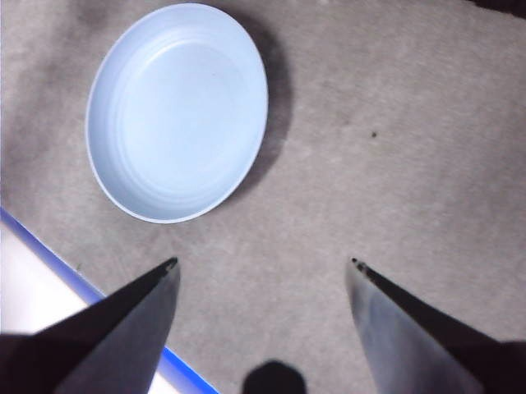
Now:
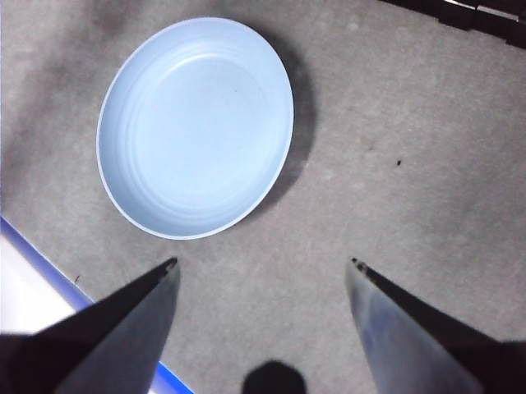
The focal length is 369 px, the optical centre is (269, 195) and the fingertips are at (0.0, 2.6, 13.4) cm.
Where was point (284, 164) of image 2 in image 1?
[264, 144]
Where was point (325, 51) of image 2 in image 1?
[298, 28]
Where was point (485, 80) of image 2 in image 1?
[455, 44]
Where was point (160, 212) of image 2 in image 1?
[150, 198]
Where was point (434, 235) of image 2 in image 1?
[411, 204]
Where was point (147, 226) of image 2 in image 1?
[138, 212]
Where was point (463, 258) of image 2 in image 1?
[440, 225]
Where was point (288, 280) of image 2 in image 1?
[273, 257]
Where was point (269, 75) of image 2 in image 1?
[244, 57]
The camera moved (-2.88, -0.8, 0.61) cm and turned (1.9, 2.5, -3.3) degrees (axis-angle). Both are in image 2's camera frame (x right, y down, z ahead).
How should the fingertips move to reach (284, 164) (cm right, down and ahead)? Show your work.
In image 1: (264, 144)
Lens distortion: small
With the camera's turn undone = (264, 144) rotated by (-1.9, -2.5, 3.3) degrees = (251, 156)
Parallax in x = 251 - 284 = -33 px
Pixels from centre = 251 - 269 = -18 px
Depth = (focal length * move right - pixels from centre * move ahead) / parallax = (369 * (-2.88) - (-18) * 0.61) / (-33) = (-1062.72 - (-10.98)) / (-33) = -1051.74 / (-33) = 31.9 cm
Right of the camera = (x - centre x) * depth / focal length = (284 - 269) * 31.9 / 369 = 1.3 cm
Down from the camera = (y - centre y) * depth / focal length = (164 - 195) * 31.9 / 369 = -2.7 cm
From the fingertips = (right, down, depth) - fingertips = (1.3, -2.7, 31.9) - (0.0, 2.6, 13.4) = (1.3, -5.3, 18.5) cm
Between the fingers? no
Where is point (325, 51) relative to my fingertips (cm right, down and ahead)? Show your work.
In image 1: (298, 28)
Lens distortion: small
With the camera's turn undone = (298, 28) rotated by (-1.9, -2.5, 3.3) degrees = (291, 44)
Parallax in x = 291 - 325 = -34 px
Pixels from centre = 291 - 269 = 22 px
Depth = (focal length * move right - pixels from centre * move ahead) / parallax = (369 * (-2.88) - 22 * 0.61) / (-34) = (-1062.72 - 13.42) / (-34) = -1076.14 / (-34) = 31.7 cm
Right of the camera = (x - centre x) * depth / focal length = (325 - 269) * 31.7 / 369 = 4.8 cm
Down from the camera = (y - centre y) * depth / focal length = (51 - 195) * 31.7 / 369 = -12.4 cm
From the fingertips = (right, down, depth) - fingertips = (4.8, -12.4, 31.7) - (0.0, 2.6, 13.4) = (4.8, -15.0, 18.3) cm
Between the fingers? no
